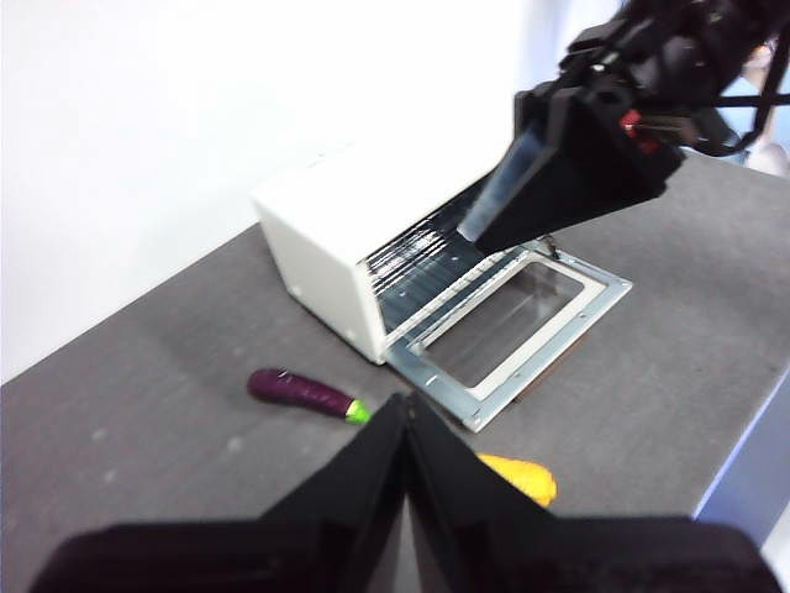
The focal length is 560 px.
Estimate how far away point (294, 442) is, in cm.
65.7
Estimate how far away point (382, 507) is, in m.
0.090
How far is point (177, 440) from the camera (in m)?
0.683
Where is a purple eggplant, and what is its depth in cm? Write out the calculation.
Position in the image: (275, 386)
Opposite edges: (249, 379), (364, 408)
Size in pixels = sqrt((364 - 249)^2 + (408 - 379)^2) = 119 px
Real size: about 15.0 cm
Distance from the camera = focal length * real size / size in pixels = 560 * 15.0 / 119 = 70.6 cm
